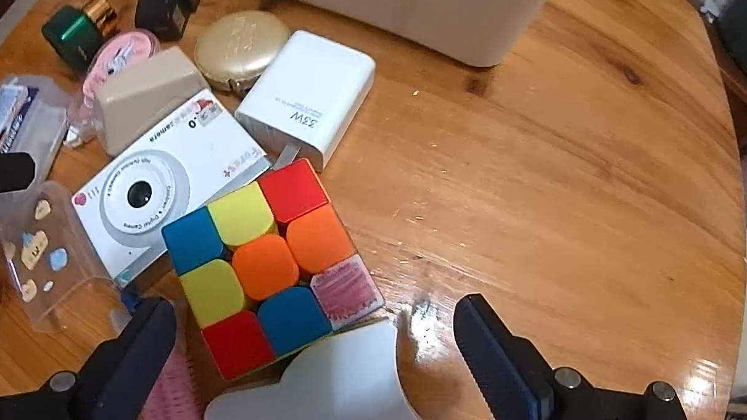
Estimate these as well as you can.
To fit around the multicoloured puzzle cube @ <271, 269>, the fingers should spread 5.2 cm.
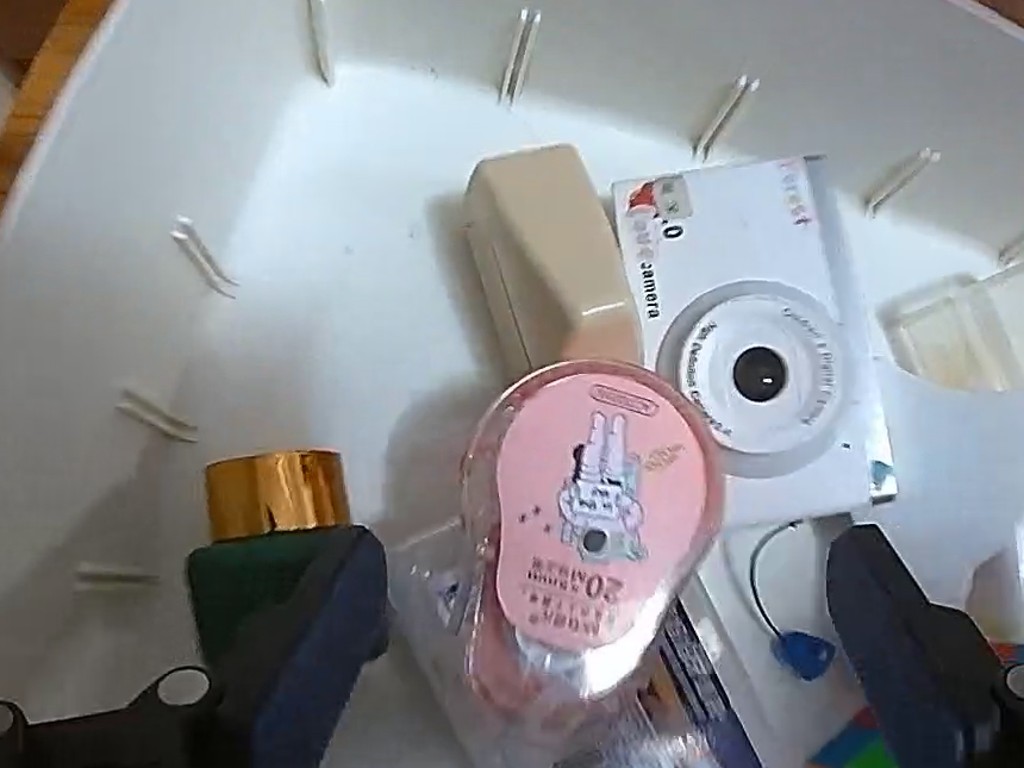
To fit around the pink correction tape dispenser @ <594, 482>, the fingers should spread 4.3 cm.
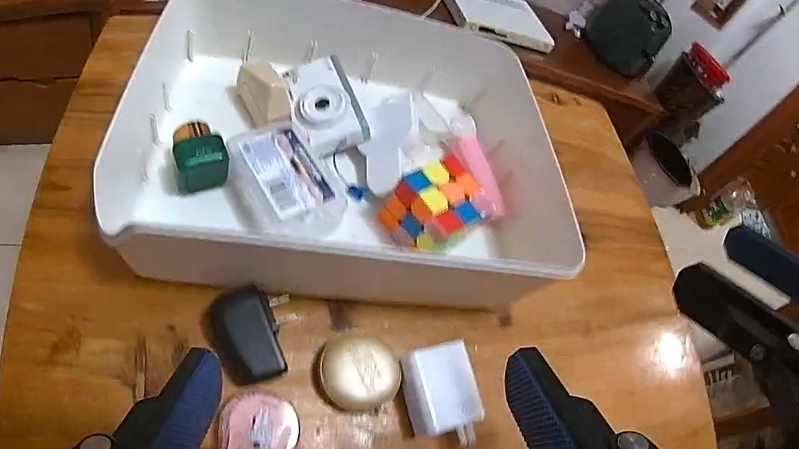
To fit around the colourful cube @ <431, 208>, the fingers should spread 7.3 cm.
